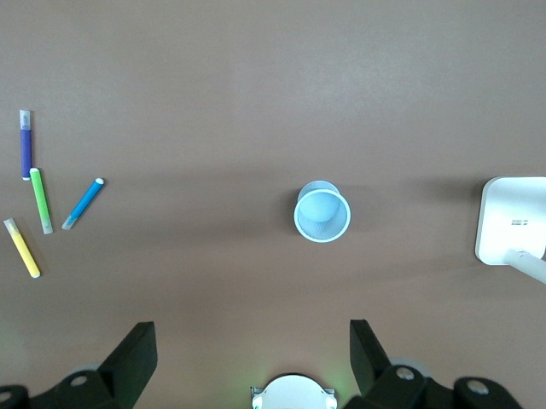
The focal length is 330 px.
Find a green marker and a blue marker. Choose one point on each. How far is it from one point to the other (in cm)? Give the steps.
Green marker: at (35, 172), depth ≈ 62.6 cm
Blue marker: at (90, 195), depth ≈ 63.5 cm
Offset in the image plane ≈ 11.0 cm
Depth offset = 63.5 - 62.6 = 0.9 cm
Distance = √(offset in the image plane² + depth offset²) = √(11.0² + 0.9²) = 11.0 cm
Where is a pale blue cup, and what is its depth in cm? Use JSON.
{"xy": [322, 212], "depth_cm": 62.4}
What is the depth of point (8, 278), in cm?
70.5
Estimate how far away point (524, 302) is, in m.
0.66
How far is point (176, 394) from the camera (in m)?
0.76
